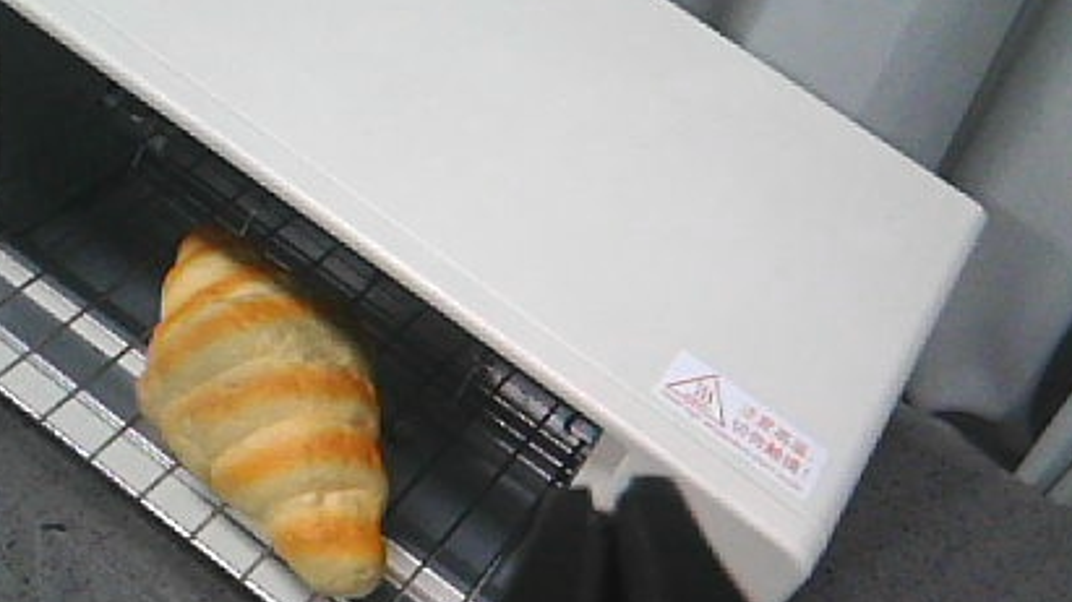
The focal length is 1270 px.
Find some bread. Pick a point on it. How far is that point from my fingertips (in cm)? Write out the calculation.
Where the fingertips would meet: at (625, 579), depth ~ 11.7 cm
Bread: at (256, 389), depth ~ 43.6 cm
Ahead = object depth - fingertip depth = 43.6 - 11.7 = 31.9 cm
Right of the fingertips ~ -12.4 cm
Down from the fingertips ~ 2.1 cm
Distance = sqrt(ahead**2 + right**2 + down**2) = sqrt(31.9**2 + (-12.4)**2 + 2.1**2) = 34.3 cm
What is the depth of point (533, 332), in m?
0.385
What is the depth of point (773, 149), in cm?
49.1
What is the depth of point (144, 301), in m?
0.535
